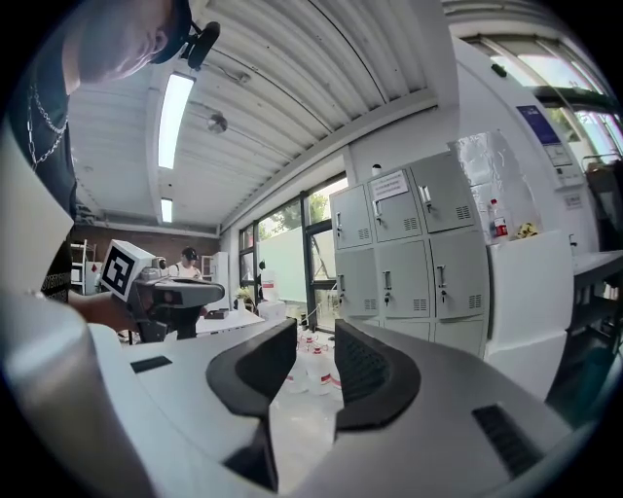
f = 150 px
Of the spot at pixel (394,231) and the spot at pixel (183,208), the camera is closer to the spot at pixel (394,231).
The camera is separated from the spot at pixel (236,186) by 8.5 ft.
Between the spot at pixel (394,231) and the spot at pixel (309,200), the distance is 6.1 ft.
